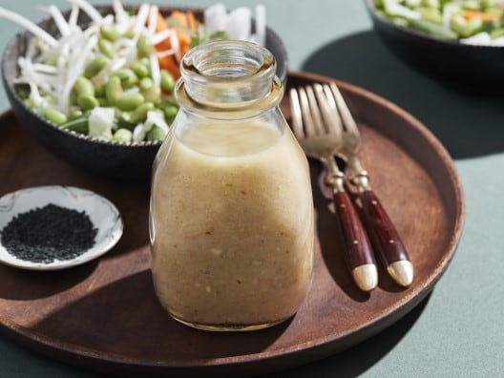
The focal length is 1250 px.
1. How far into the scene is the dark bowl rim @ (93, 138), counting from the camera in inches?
About 27.9in
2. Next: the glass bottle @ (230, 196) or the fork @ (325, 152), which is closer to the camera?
The glass bottle
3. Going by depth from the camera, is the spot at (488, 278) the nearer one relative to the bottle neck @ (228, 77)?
No
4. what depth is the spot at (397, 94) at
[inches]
About 35.0in
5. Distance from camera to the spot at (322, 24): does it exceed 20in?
Yes
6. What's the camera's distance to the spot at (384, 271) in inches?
About 26.6in
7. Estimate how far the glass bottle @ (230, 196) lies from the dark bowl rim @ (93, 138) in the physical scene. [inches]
About 5.5in
